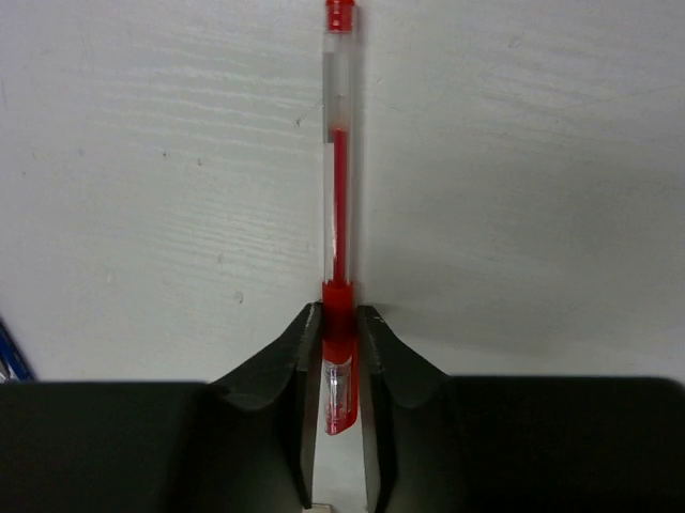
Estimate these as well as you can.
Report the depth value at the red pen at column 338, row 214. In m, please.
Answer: 0.134 m
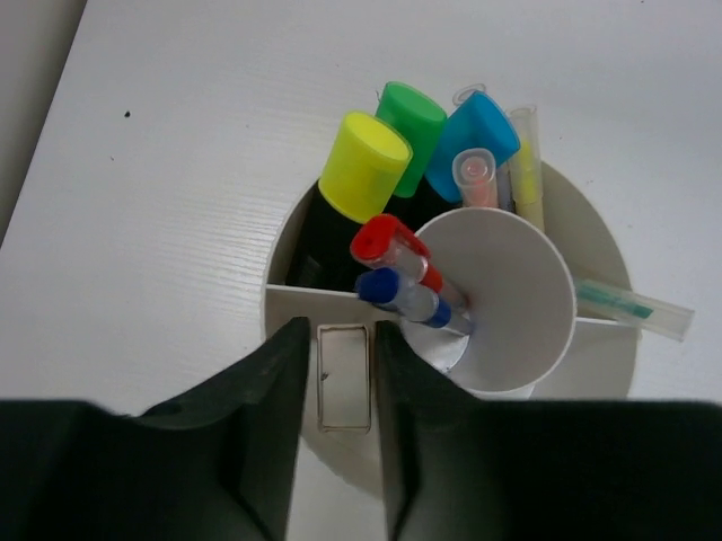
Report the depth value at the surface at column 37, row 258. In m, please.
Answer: 0.241 m
